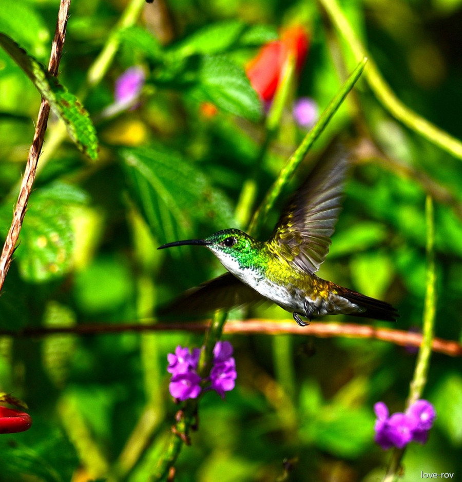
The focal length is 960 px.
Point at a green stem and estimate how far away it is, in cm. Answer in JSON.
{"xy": [303, 149], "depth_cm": 34.1}
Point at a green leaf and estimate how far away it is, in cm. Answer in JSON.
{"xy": [172, 193], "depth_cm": 47.6}
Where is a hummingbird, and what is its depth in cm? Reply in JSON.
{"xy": [285, 258], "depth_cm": 40.0}
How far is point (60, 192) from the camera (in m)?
0.476
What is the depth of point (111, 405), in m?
0.610
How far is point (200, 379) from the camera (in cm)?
35.7
